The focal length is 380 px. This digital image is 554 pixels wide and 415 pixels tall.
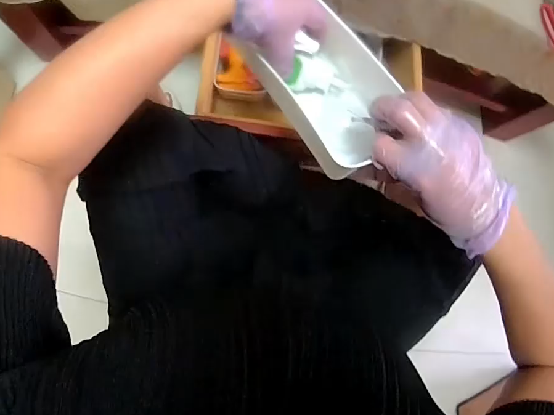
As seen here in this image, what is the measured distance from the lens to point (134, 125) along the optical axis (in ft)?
1.288

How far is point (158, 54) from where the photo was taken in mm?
235

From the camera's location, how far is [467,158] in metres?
0.269

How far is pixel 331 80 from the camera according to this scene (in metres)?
0.376

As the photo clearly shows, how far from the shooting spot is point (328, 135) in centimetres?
38.1
